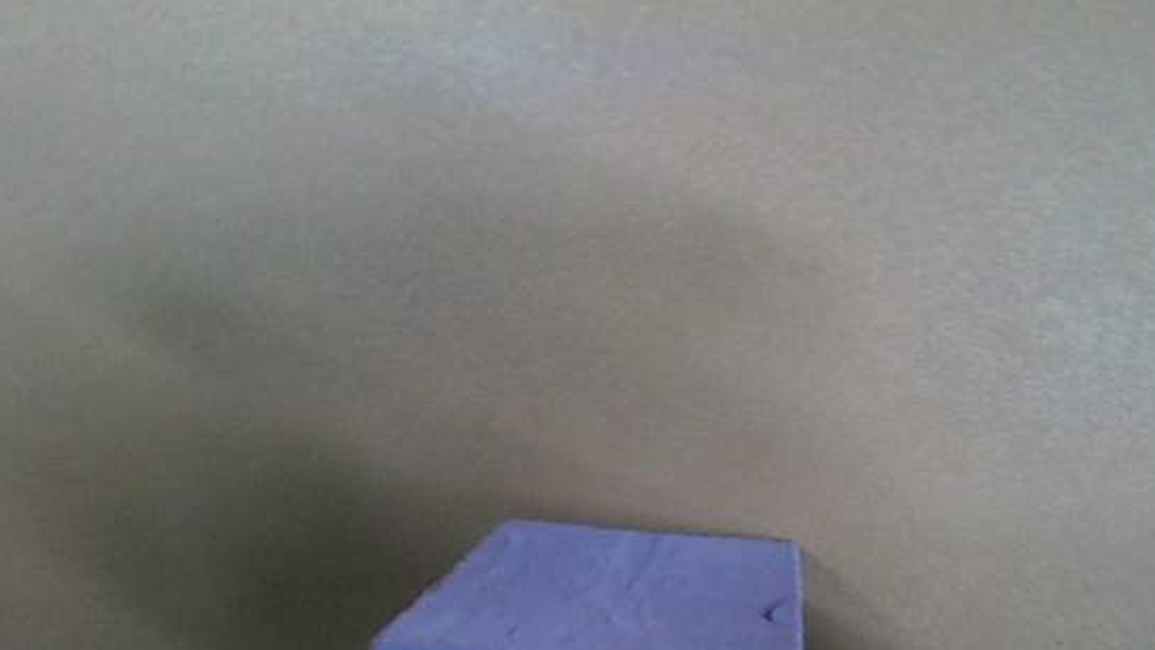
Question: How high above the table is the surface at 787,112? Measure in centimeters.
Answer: 0.0 centimetres

